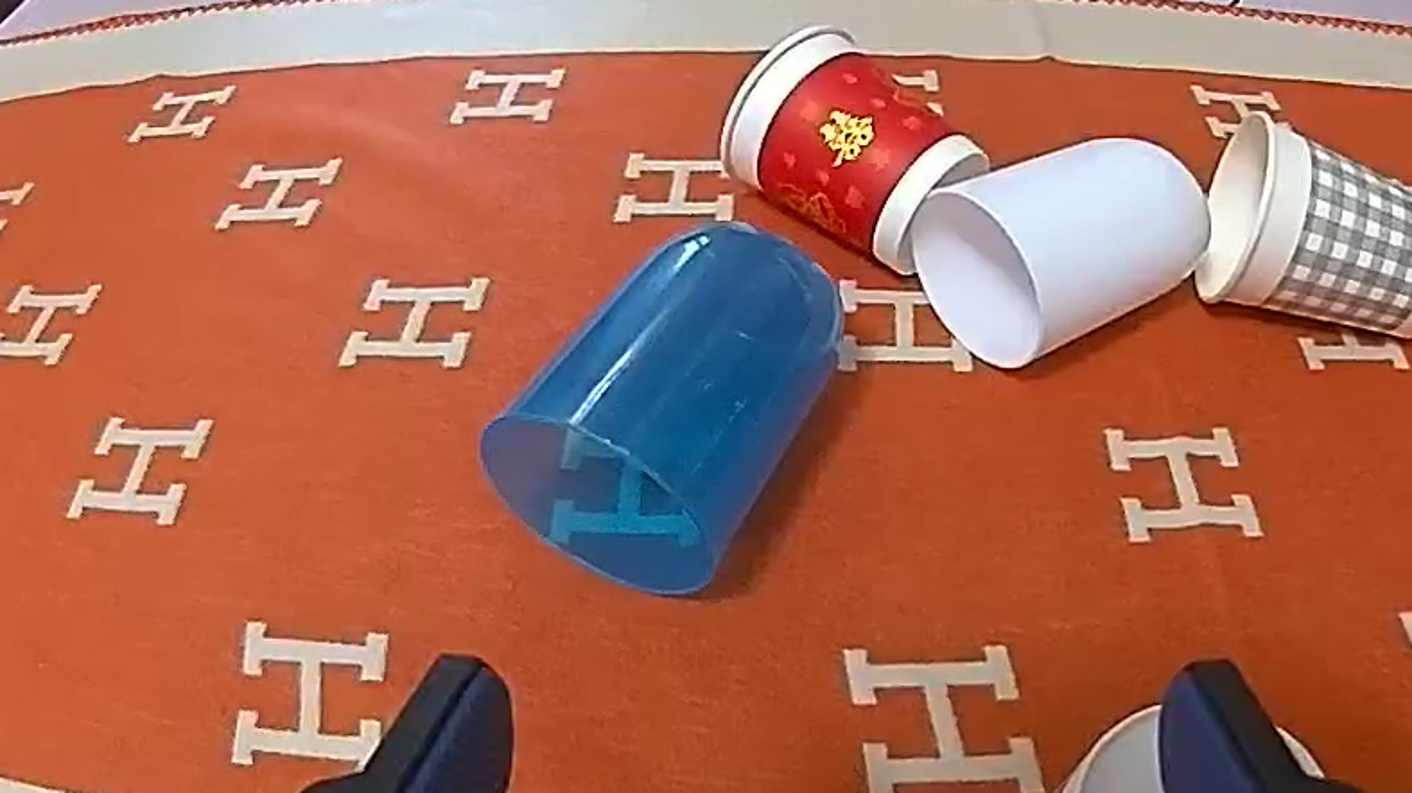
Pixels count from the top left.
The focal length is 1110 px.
Prompt: Quick one: tapping the grey checked cup at pixel (1328, 228) to move it farther from the white cup at pixel (1057, 275). left or right side, as seen in the image?
Response: left

Prompt: Numbering them 1 and 2 from the left in this photo, which gets number 1, the white cup at pixel (1057, 275) or the grey checked cup at pixel (1328, 228)?
Response: the white cup

